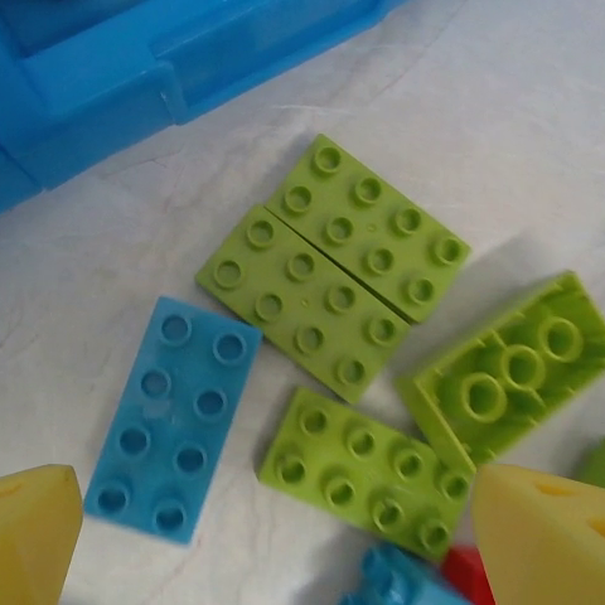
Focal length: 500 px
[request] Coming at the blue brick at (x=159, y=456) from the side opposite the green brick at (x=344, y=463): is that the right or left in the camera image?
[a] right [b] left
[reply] b
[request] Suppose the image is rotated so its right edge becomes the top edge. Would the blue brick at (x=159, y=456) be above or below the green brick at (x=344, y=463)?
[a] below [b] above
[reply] a
